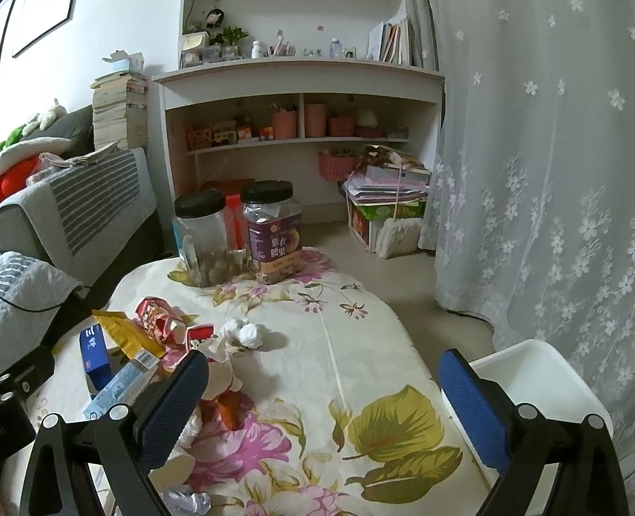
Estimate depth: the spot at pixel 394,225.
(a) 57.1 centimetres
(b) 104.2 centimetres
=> b
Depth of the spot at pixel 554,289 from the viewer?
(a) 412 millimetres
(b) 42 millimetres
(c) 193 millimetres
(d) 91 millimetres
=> a
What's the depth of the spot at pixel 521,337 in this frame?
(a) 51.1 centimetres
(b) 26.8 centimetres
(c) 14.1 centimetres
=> a
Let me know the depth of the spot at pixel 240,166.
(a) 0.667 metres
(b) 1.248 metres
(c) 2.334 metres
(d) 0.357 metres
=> b
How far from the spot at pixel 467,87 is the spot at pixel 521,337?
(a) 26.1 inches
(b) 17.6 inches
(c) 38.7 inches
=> a
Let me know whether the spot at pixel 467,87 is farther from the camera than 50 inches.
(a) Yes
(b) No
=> b
